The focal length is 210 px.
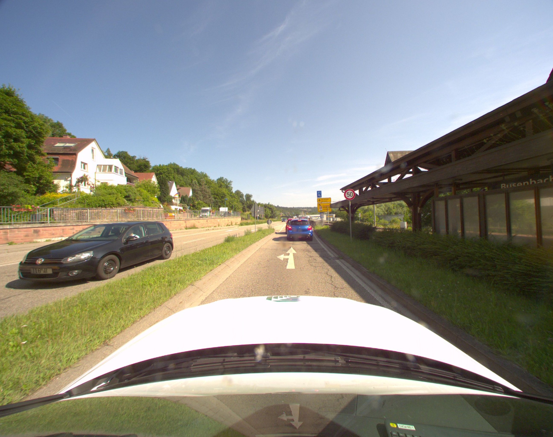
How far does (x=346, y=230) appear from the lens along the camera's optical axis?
51.0ft

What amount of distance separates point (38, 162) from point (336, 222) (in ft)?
108

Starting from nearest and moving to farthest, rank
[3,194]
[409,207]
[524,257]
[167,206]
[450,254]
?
1. [524,257]
2. [450,254]
3. [409,207]
4. [3,194]
5. [167,206]

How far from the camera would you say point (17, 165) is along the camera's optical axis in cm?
2276

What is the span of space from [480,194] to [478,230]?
3.33ft

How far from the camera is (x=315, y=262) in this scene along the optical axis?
6794 millimetres

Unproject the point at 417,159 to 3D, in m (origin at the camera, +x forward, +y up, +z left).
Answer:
(10.33, 2.85, -6.86)

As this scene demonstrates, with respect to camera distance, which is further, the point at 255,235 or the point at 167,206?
the point at 167,206

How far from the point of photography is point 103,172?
31.7 meters

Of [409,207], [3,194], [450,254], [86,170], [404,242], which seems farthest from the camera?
[86,170]

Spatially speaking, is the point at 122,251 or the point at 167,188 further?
the point at 167,188

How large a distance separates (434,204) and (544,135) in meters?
3.87

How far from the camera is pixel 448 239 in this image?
572 cm

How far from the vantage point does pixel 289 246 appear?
10866mm

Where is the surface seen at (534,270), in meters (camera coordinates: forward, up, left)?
(3.56, -0.90, -4.38)

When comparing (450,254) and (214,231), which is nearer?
(450,254)

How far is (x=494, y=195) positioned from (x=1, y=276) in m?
13.5

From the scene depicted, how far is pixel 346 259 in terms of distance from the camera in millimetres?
7251

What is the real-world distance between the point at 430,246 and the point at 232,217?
3710 centimetres

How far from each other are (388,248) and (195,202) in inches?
2875

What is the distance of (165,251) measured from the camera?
7818 millimetres

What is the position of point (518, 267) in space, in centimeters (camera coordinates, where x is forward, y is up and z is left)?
(368, -89, -423)

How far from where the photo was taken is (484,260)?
4.34m
